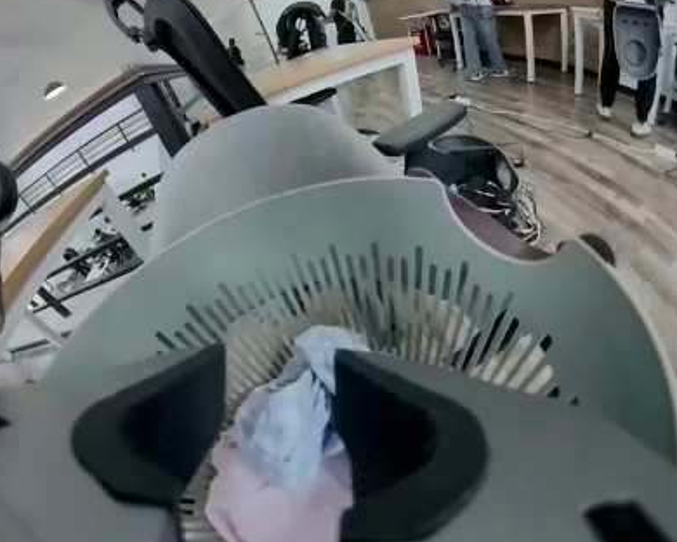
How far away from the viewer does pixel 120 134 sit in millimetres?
3689

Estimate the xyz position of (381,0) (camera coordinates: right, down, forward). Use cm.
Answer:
(104.1, -481.0, 332.8)

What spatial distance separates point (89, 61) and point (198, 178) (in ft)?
19.194

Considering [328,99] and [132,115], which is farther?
[132,115]

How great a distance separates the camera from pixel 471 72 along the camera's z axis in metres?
2.153

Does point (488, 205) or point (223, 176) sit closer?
point (223, 176)

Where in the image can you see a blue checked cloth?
(289, 410)

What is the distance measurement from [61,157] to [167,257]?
671.6 cm

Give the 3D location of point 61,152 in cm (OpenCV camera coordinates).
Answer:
(-567.0, -227.1, 318.9)

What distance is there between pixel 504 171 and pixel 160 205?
4.255 feet

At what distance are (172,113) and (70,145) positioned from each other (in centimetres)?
567.9

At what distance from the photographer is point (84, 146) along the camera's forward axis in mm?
3456

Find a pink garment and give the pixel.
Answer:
(271, 515)

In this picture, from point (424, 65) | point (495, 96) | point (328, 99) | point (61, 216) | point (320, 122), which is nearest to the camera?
point (320, 122)

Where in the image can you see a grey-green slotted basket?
[575, 301]

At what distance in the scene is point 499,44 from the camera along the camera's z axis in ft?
6.030

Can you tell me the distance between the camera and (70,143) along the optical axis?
322.7cm

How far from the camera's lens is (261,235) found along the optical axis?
0.634ft

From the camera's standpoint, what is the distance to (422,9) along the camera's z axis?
9.258 feet

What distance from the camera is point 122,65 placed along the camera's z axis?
280.8 cm
